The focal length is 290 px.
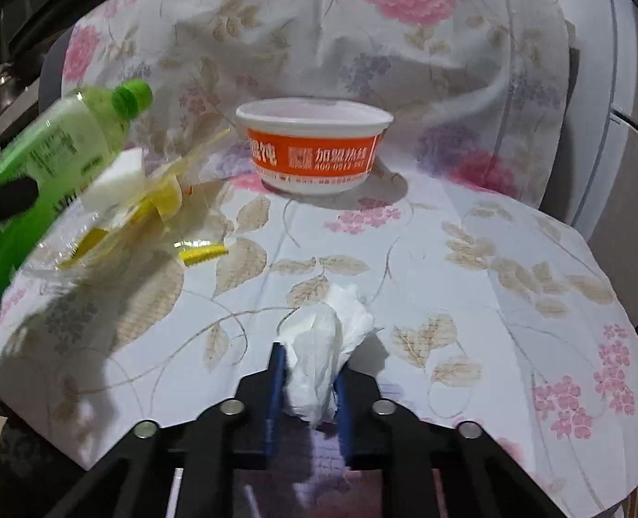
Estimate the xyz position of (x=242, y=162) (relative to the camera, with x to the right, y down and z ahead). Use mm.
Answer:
(-95, -123, 338)

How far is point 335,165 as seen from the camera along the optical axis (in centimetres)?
22.5

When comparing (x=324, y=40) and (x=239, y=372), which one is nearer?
(x=239, y=372)

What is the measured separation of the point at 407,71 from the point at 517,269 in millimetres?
230

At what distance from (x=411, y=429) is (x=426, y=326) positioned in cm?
8.5

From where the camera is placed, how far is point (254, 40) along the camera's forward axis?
24.8cm

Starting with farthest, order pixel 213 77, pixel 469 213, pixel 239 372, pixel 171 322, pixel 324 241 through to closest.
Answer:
pixel 213 77 > pixel 469 213 > pixel 324 241 > pixel 171 322 > pixel 239 372

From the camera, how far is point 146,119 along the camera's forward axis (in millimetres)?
304

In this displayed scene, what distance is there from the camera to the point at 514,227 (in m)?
0.22

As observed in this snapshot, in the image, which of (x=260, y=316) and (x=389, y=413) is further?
(x=260, y=316)

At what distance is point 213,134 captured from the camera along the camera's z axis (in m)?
0.33

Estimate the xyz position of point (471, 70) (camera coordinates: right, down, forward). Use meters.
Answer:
(0.169, -0.211, 0.231)

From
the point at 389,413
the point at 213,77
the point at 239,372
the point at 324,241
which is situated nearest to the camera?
the point at 389,413

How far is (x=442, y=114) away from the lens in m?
0.28

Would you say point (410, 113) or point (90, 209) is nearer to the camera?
point (90, 209)

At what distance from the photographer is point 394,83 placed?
266 mm

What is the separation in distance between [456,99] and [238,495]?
37.5 cm

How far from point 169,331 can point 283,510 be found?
109mm

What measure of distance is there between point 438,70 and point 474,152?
107 millimetres

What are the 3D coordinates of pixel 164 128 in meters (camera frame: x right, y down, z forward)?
(-0.203, -0.180, 0.315)

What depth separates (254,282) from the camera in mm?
169

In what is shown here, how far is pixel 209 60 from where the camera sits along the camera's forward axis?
0.862ft

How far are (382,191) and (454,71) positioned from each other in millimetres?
168
